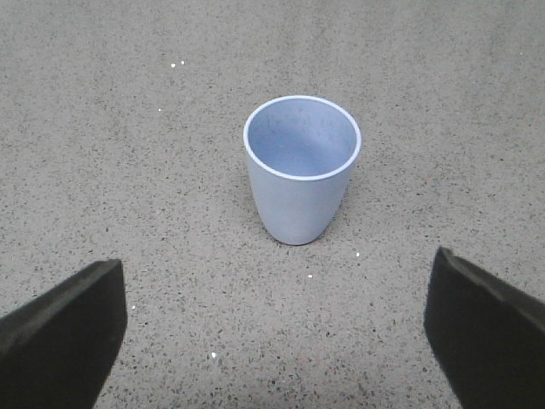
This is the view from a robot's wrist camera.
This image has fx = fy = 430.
Q: Give me the depth of point (525, 175).
A: Depth: 40 cm.
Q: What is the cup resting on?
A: The cup is resting on a grey, speckled surface.
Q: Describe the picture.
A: A pale blue, empty cup stands on a speckled grey surface, with two dark, blurry gripper fingers at the lower corners.
Q: distance camera the blue cup near (301, 167)
A: Maybe 35 cm.
Q: From the blue cup near (301, 167), how far is point (54, 350)?
A: About 29 cm.
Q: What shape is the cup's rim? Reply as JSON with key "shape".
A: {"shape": "round"}
